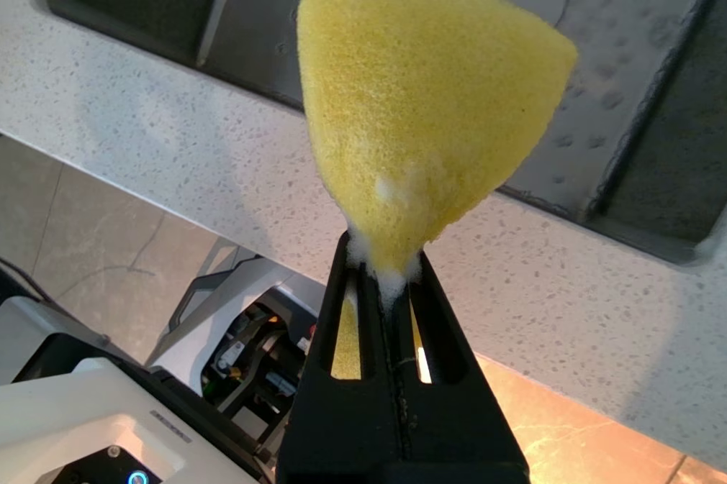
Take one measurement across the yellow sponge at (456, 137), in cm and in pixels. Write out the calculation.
Actual size ≈ 4.8 cm
Edges: (311, 137), (539, 137)
Apparent size = 539 - 311 = 228 px
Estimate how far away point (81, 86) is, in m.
0.358
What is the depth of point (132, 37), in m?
0.450
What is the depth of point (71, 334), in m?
0.412
